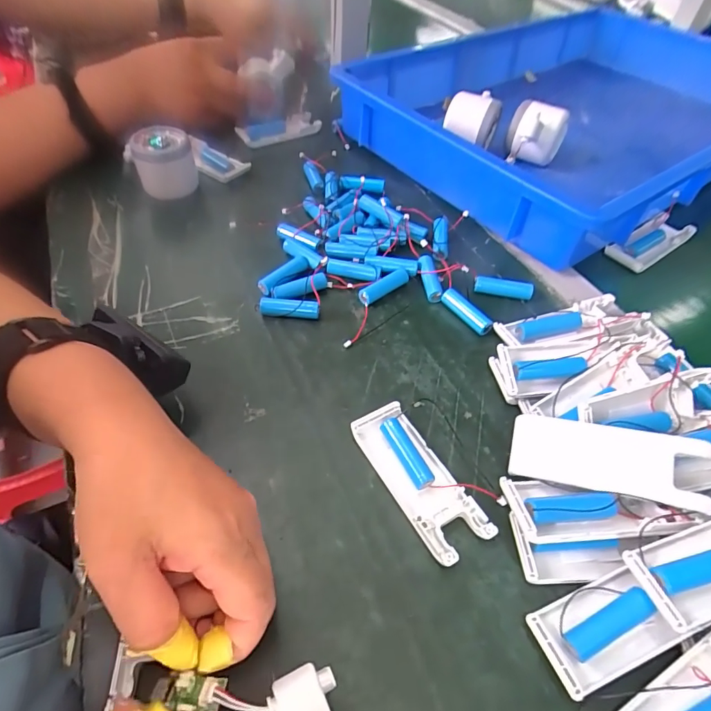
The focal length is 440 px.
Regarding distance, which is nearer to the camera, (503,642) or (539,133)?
(503,642)

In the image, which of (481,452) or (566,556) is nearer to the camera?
(566,556)

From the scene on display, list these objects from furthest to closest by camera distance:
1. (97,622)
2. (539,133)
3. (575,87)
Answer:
(575,87), (539,133), (97,622)

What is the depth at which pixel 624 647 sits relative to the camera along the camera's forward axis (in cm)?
22.8

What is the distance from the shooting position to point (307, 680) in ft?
0.634

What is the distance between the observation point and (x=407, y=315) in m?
0.383

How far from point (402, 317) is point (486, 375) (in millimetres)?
86

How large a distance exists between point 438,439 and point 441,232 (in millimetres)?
228

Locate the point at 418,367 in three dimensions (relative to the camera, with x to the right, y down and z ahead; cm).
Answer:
(4.9, 1.0, 34.9)

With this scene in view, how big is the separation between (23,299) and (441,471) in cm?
27.7

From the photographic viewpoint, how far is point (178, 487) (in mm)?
192

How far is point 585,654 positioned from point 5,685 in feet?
0.901

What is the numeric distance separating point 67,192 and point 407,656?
521 mm

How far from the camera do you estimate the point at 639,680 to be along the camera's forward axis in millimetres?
219

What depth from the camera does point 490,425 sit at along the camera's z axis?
0.319 m

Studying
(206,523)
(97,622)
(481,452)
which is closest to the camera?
(206,523)

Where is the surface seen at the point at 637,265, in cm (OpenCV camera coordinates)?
(26.4, -8.3, 42.4)

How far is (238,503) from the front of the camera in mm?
207

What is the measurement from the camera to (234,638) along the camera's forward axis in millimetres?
195

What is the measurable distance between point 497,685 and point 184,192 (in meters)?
0.502

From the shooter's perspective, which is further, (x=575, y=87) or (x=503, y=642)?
(x=575, y=87)

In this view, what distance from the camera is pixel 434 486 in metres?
0.284

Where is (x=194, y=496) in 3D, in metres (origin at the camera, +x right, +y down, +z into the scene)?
(-0.070, 0.062, 0.192)
